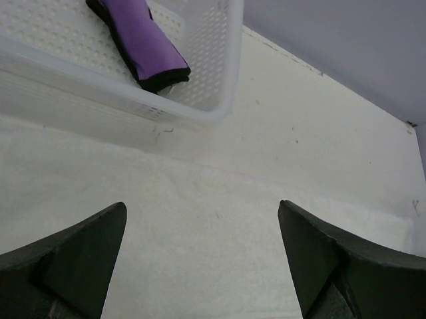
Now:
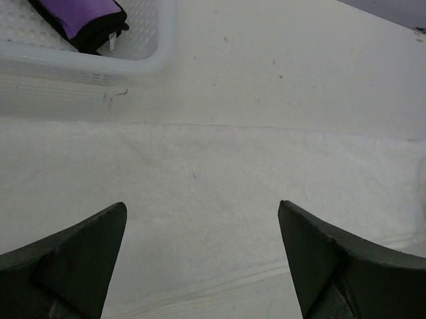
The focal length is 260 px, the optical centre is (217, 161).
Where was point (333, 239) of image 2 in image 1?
on the gripper
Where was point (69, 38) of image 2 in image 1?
[140, 79]
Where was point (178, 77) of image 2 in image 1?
[215, 126]
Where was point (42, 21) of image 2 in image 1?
[119, 61]
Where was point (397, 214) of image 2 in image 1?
hidden
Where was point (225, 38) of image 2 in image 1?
[257, 101]
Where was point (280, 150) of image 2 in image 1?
hidden
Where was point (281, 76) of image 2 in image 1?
[297, 141]
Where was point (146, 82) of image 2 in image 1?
[190, 126]
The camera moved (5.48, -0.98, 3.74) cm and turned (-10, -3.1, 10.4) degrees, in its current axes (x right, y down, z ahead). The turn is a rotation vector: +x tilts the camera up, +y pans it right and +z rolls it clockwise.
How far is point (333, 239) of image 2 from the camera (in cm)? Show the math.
In image 1: it moves with the camera, so can't triangulate
Estimated depth ≈ 8.8 cm
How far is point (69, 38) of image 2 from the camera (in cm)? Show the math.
In image 1: (140, 79)
Lens distortion: small
Corrected for the turn = (140, 79) rotated by (10, 3.1, -10.4) degrees = (132, 43)
Parallax in x = 132 - 69 = 63 px
Pixels from centre = 132 - 217 = -85 px
Depth = (focal length × move right - pixels from centre × move ahead) / parallax = (260 × 5.48 - (-85) × 3.74) / 63 = (1424.8 - (-317.9)) / 63 = 1742.7 / 63 = 27.7 cm
